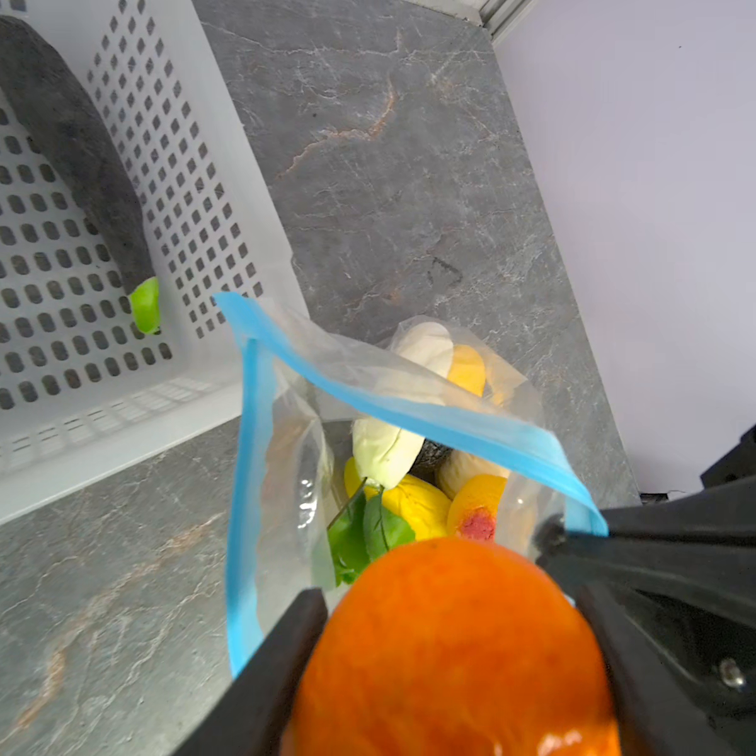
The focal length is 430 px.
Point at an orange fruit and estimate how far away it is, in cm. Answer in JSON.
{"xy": [451, 675], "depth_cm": 6.1}
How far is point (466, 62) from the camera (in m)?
0.534
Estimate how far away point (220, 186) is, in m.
0.217
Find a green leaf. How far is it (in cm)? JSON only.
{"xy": [352, 544], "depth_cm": 26.2}
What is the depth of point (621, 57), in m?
0.529
